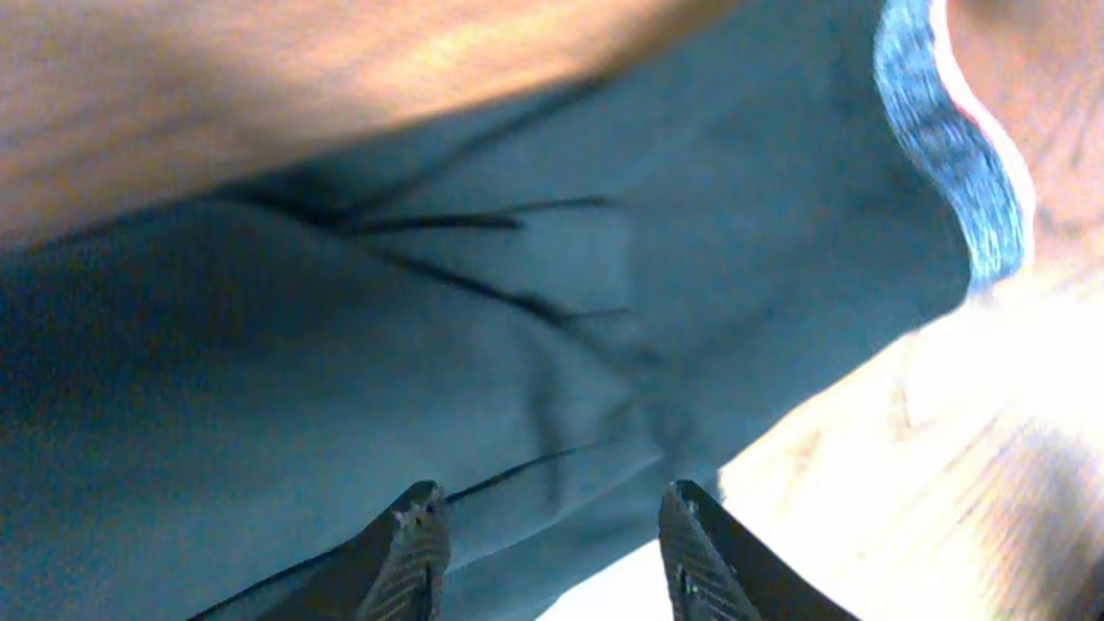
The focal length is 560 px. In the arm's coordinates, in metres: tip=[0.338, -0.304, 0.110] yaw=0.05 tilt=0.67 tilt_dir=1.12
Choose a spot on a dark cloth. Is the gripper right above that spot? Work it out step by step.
Dark cloth: at (549, 287)
Going straight down, the gripper lands at: (440, 441)
Error right in the picture ≈ 0.041 m
Error up in the picture ≈ 0.059 m
Picture right, in the arm's axes = (cos(yaw), sin(yaw)) = (cos(0.05), sin(0.05)) = (0.999, 0.050)
Picture up, in the arm's axes = (-sin(yaw), cos(yaw)) = (-0.050, 0.999)
Move = error right * picture right + error up * picture up = 0.041 * (0.999, 0.050) + 0.059 * (-0.050, 0.999) = (0.038, 0.061) m
Goal = tip + move = (0.338, -0.304) + (0.038, 0.061) = (0.376, -0.243) m
Distance to move = sqrt(0.038^2 + 0.061^2) = 0.072 m
Lined up (within 0.02 m)? 0.072 >= 0.02, so no
